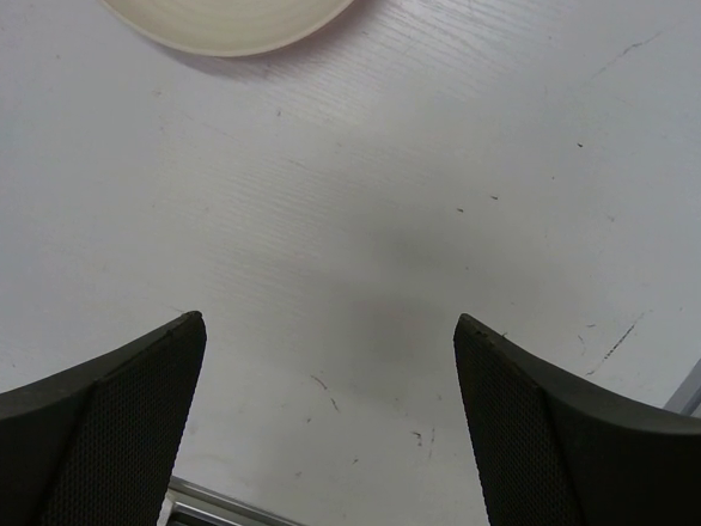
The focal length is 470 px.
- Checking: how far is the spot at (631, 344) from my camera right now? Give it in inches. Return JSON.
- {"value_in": 12.4}
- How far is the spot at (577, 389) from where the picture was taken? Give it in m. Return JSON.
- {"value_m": 0.087}
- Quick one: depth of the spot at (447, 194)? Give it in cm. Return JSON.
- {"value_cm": 29.4}
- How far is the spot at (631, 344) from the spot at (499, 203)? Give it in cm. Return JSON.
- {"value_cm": 13.6}
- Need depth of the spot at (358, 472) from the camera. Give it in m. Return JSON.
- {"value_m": 0.374}
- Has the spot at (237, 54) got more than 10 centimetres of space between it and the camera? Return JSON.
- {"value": true}
